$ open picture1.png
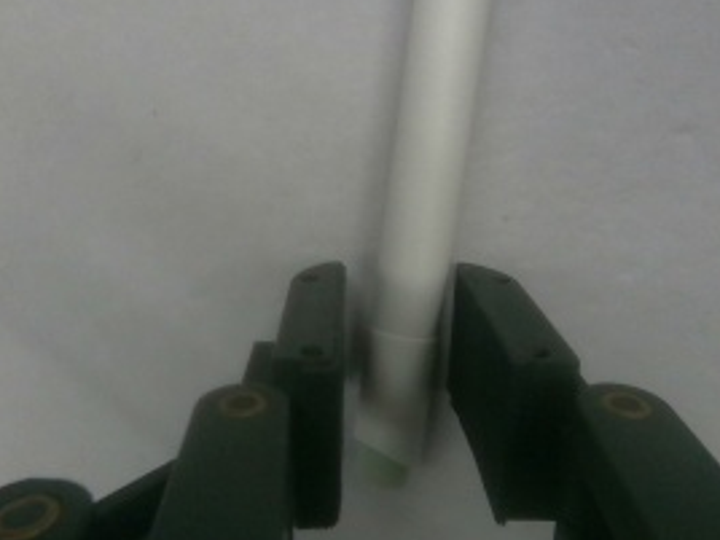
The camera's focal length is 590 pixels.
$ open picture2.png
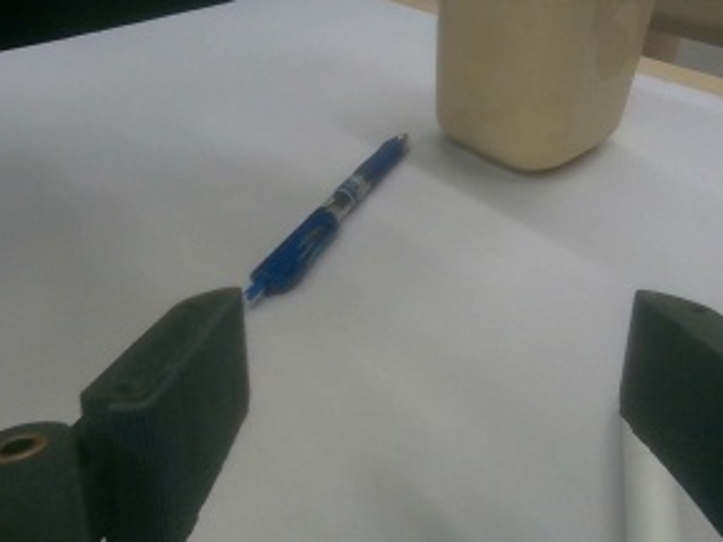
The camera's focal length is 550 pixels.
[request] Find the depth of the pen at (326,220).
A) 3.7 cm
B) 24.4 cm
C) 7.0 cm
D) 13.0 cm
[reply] B)
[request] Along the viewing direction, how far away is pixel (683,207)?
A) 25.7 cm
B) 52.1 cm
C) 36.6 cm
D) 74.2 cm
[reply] A)
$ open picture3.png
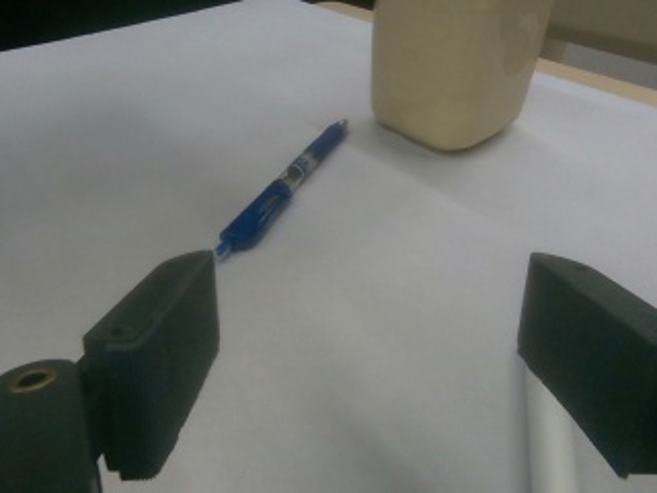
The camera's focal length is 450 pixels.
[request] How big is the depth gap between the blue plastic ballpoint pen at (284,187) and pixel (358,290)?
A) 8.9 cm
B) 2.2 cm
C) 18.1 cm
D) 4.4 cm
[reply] D)
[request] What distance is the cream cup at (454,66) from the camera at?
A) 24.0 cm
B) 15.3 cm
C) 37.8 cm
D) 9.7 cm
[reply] A)
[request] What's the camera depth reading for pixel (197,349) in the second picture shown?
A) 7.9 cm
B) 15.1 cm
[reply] A)
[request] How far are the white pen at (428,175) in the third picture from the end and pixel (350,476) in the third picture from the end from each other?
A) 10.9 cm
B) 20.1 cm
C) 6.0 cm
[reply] C)
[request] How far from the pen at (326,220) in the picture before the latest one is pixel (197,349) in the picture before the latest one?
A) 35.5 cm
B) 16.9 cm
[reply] B)
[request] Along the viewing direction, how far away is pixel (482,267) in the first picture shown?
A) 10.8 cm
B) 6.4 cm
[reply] A)
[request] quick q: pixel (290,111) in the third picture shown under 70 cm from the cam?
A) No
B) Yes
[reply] B)
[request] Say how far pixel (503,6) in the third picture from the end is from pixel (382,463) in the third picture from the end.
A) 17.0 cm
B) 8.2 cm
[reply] B)
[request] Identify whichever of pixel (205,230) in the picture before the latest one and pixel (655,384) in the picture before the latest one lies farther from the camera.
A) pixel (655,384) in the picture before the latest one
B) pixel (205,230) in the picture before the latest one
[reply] B)
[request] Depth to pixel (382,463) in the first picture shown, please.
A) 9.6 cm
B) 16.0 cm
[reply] A)
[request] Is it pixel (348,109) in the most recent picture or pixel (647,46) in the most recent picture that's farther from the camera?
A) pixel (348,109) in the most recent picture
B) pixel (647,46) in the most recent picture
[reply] B)
